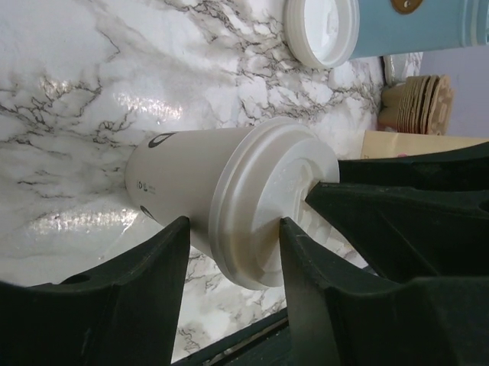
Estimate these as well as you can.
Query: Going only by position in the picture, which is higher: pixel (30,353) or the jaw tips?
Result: the jaw tips
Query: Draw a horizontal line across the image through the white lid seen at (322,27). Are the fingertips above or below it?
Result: below
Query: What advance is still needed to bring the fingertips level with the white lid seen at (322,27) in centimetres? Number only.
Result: 24.8
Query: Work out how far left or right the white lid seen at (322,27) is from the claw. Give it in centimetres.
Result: right 8.6
